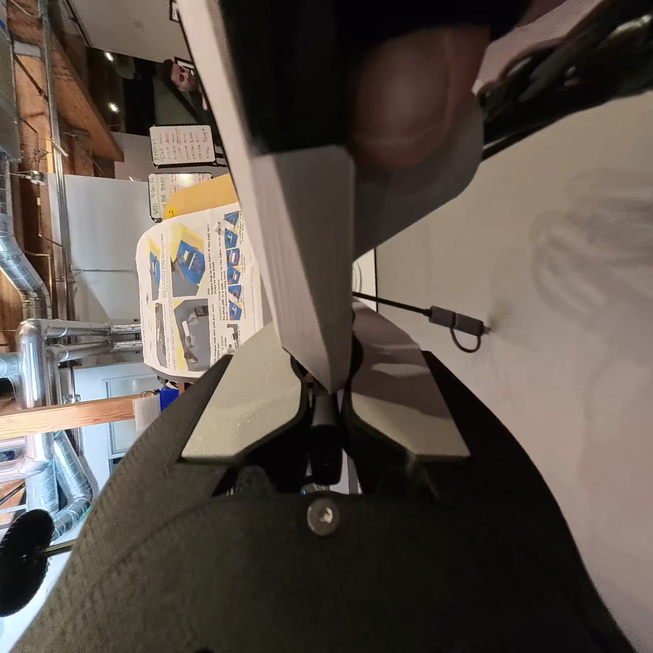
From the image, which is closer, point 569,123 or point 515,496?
point 515,496

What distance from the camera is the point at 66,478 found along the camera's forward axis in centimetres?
284.7

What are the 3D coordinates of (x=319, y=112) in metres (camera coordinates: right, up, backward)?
(-0.001, 0.029, -0.037)

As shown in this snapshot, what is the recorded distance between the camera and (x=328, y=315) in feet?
0.194

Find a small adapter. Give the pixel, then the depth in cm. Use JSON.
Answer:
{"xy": [455, 319], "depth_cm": 26.0}

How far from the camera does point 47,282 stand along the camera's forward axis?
10.464 ft

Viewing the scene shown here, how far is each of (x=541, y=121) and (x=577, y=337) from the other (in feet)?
0.545

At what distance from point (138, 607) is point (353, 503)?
0.035m

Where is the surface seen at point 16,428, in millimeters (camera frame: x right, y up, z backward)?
(-2414, -795, -2131)

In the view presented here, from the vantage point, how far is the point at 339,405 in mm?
86

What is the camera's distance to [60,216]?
145.18 inches

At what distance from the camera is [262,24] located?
0.030m

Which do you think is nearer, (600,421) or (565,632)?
(565,632)

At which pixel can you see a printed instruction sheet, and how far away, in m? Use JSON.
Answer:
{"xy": [198, 289], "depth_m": 0.469}

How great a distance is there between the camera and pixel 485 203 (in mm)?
244

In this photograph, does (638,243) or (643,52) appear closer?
(643,52)

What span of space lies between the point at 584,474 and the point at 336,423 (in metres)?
0.224

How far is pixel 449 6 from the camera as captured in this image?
0.117 ft

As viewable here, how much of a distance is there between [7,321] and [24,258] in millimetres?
1031
